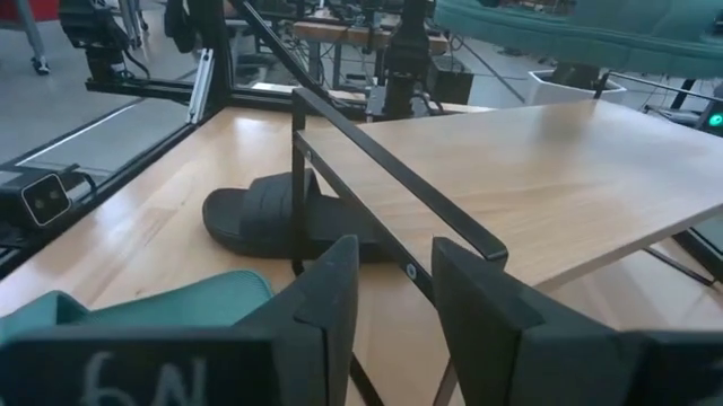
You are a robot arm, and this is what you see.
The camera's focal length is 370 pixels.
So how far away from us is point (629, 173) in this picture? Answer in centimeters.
26.9 cm

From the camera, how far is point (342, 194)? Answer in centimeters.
22.7 cm

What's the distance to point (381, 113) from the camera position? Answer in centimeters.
72.4 cm

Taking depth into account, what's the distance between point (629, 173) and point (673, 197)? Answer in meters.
0.035 m

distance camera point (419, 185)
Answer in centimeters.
16.1 cm

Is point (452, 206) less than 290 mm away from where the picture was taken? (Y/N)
Y

